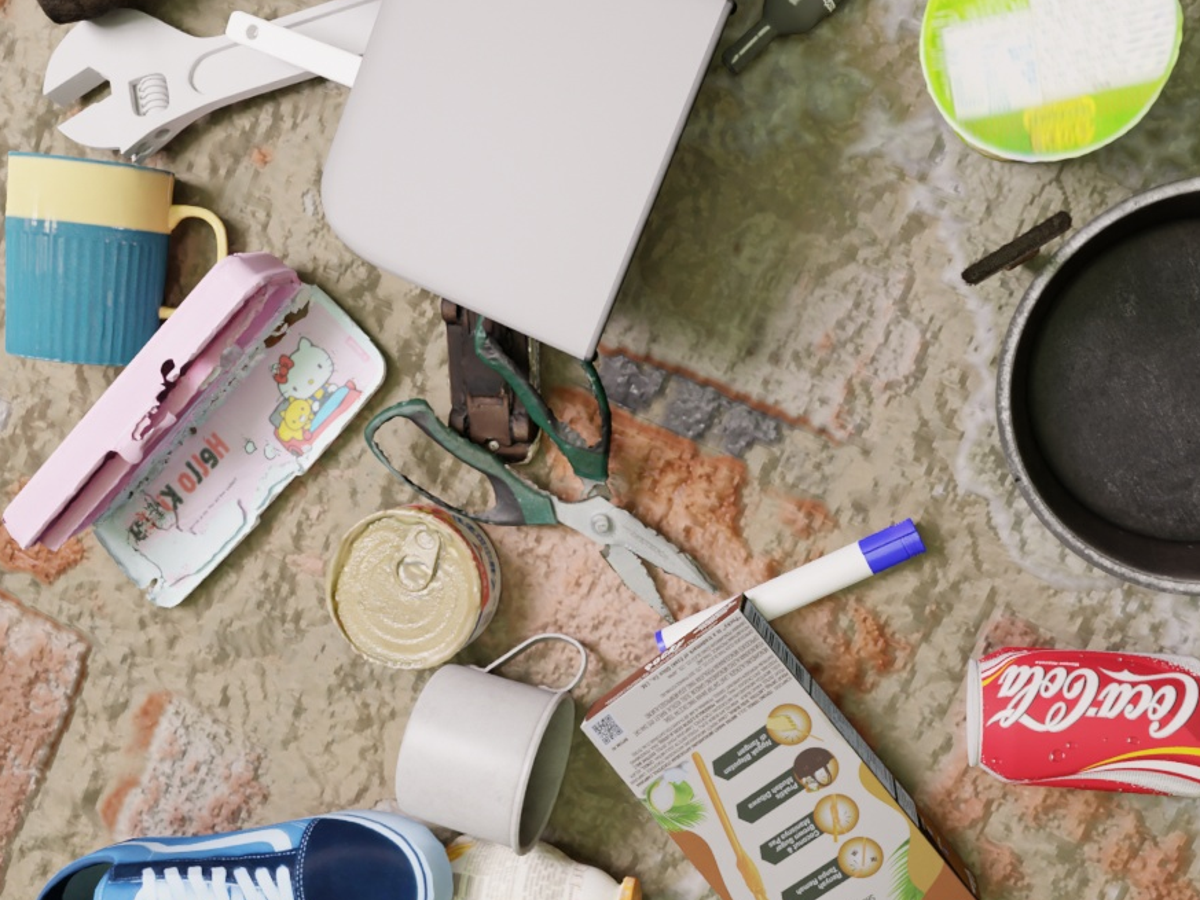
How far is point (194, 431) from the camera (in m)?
0.634
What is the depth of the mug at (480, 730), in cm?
65.2
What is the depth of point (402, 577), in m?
0.649
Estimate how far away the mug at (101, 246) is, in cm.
68.2
